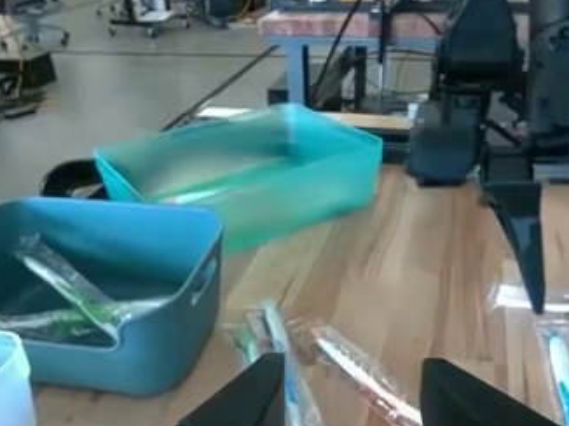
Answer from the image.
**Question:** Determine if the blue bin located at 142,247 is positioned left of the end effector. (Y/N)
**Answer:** Y

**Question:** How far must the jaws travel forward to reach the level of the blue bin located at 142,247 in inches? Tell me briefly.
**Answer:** 13.8 in more.

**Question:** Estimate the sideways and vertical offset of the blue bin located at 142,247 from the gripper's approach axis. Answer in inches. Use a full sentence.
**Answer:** The gripper should go 5.6 in to the left and 2.6 in down.

